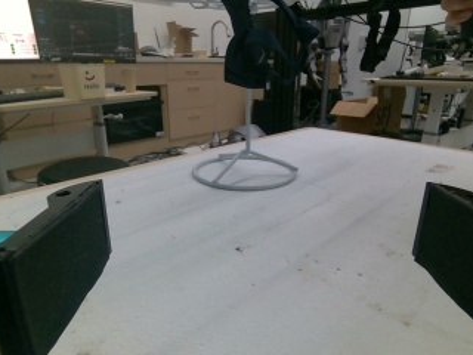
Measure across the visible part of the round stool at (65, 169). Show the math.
True size ≈ 28.5 cm
Edge pixels: (37, 176), (117, 159)
Size in the image = √((117 - 37)² + (176 - 159)²) = 82 px
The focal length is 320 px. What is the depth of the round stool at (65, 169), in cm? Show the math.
Distance = focal length · true size / size in the image = 320 · 28.5 / 82 = 111.2 cm
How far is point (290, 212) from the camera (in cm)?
31.3
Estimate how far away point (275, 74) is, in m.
0.285
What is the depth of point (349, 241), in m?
0.259
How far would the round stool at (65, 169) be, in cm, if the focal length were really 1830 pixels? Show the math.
Distance = focal length · true size / size in the image = 1830 · 28.5 / 82 = 636.0 cm
